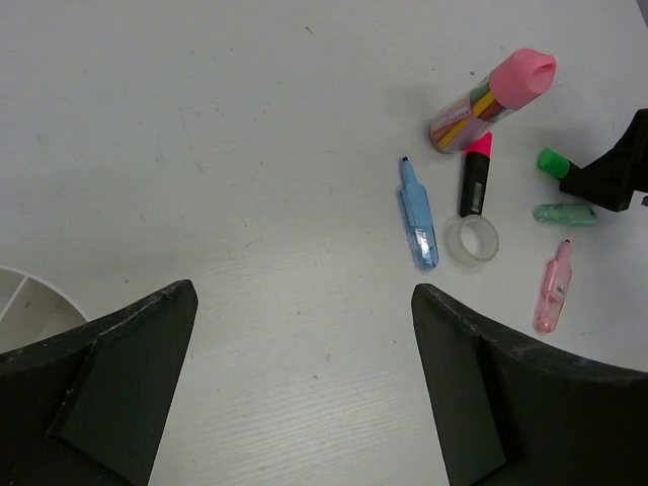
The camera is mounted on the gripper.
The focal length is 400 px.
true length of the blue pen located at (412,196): 11 cm
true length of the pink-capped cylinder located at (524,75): 13 cm
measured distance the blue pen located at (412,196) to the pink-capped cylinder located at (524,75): 14 cm
